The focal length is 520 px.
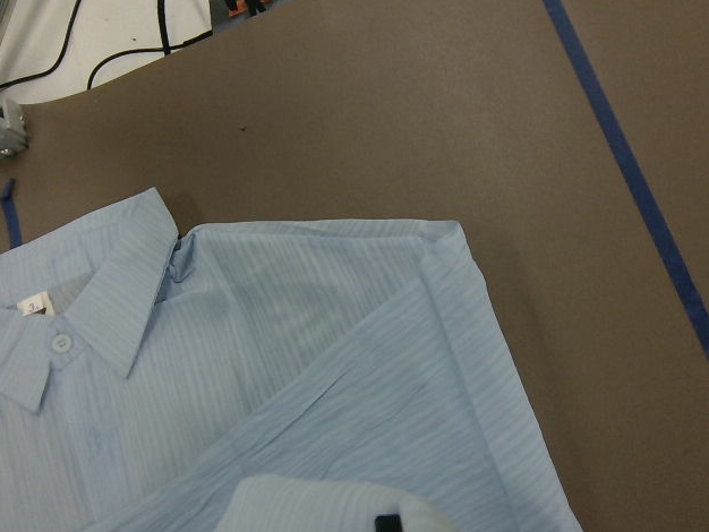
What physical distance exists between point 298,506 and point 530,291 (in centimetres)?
18.2

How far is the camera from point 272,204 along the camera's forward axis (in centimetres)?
34.3

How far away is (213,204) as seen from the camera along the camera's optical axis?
1.156 feet

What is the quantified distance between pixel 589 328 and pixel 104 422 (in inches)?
11.83

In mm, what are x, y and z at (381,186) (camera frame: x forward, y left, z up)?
(330, -17, 50)

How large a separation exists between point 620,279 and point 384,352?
5.43 inches

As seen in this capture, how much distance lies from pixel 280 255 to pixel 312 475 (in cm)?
13.3

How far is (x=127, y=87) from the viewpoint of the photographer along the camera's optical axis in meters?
0.384

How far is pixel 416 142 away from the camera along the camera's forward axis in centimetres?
33.1

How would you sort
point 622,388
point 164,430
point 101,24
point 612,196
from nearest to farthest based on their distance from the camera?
point 622,388
point 612,196
point 164,430
point 101,24

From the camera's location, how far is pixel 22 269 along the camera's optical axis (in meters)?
0.370

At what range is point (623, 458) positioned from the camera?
0.272 metres

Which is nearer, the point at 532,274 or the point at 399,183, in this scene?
the point at 532,274

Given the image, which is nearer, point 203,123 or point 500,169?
point 500,169

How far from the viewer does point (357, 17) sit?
35.7 centimetres

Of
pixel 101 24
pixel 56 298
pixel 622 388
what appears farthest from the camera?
pixel 101 24

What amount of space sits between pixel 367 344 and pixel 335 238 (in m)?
0.069

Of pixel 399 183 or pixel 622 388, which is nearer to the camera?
pixel 622 388

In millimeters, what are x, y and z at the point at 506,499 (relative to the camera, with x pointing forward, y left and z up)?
(272, -79, -122)

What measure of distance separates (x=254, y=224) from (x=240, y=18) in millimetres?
230

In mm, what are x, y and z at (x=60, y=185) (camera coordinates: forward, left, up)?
(379, 212, 59)

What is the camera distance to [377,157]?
33.4cm

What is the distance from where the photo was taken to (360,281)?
0.319m
